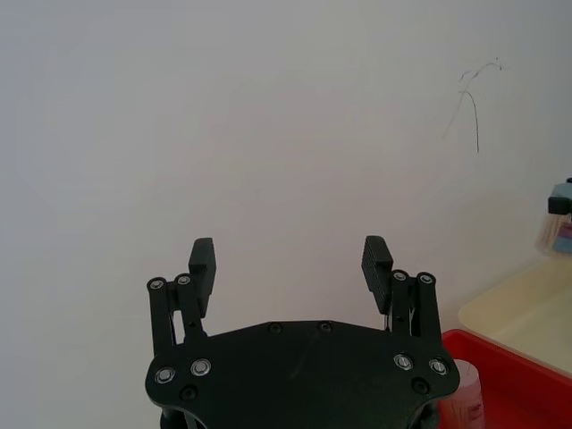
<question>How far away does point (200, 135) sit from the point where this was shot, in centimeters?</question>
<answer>about 45 centimeters</answer>
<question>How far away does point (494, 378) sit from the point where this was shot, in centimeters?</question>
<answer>about 47 centimeters</answer>
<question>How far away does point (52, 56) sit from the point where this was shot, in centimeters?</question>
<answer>about 39 centimeters</answer>
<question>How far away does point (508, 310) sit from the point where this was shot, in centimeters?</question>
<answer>about 60 centimeters</answer>
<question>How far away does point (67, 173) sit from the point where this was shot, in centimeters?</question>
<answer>about 41 centimeters</answer>
